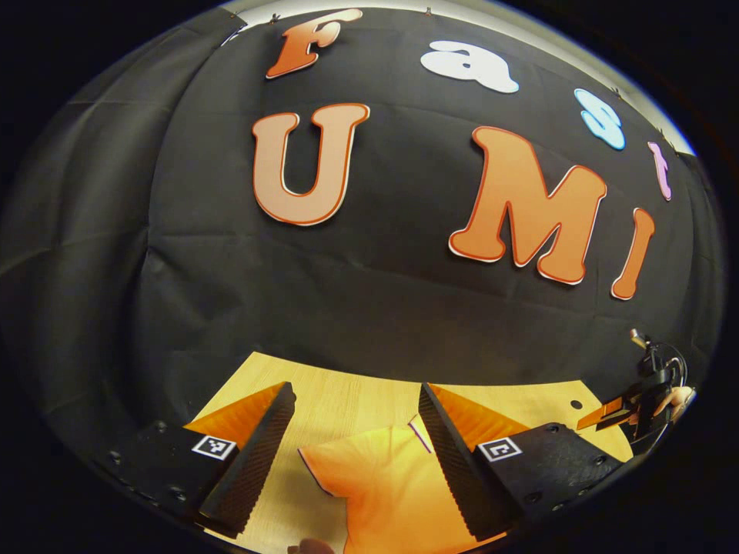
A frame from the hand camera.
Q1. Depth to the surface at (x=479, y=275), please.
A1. ~47.7 centimeters

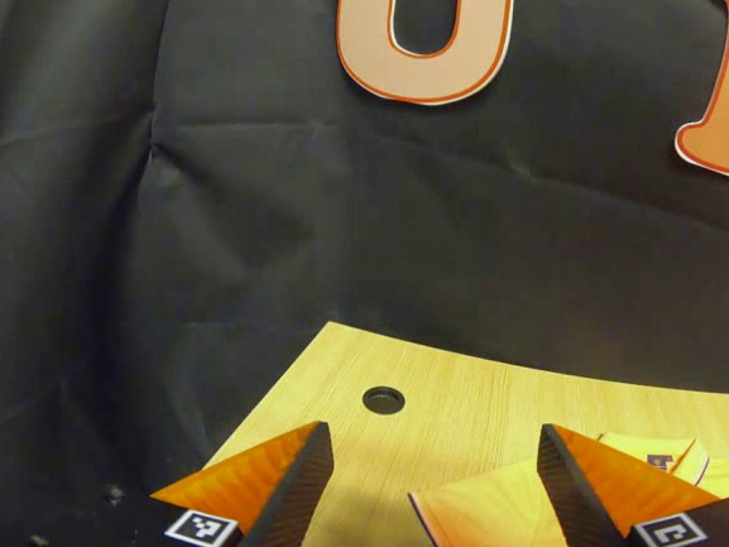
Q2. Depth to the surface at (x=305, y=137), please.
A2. ~55.1 centimeters

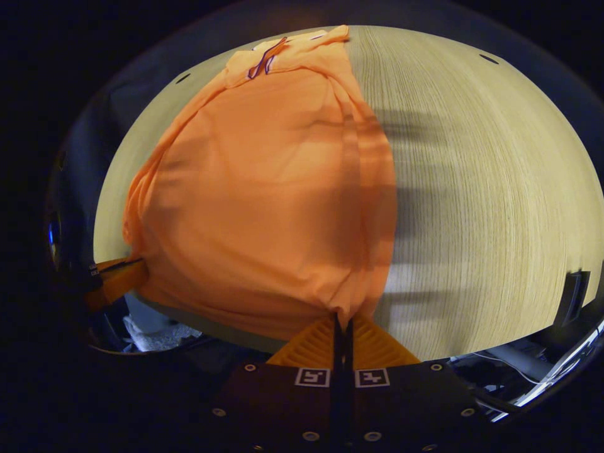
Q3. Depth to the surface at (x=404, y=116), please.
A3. ~15.0 centimeters

